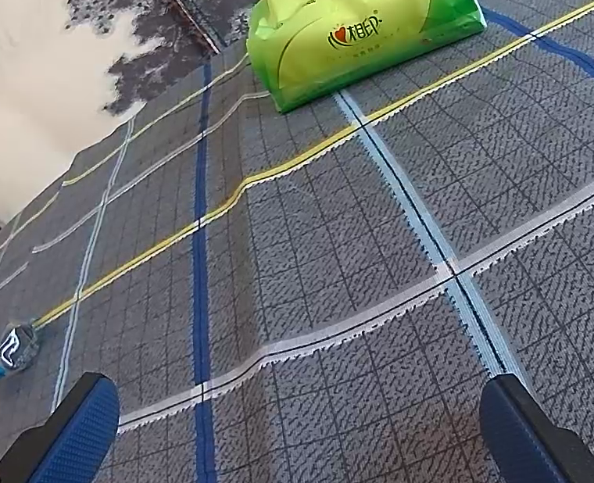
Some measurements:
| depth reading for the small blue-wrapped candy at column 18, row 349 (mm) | 267 |
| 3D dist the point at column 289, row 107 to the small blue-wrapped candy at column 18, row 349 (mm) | 232 |
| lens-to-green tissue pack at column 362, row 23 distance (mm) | 241 |
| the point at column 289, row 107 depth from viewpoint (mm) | 287 |
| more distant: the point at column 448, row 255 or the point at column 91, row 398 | point at column 448, row 255 |
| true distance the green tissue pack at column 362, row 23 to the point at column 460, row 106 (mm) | 78 |
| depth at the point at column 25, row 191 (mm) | 709 |
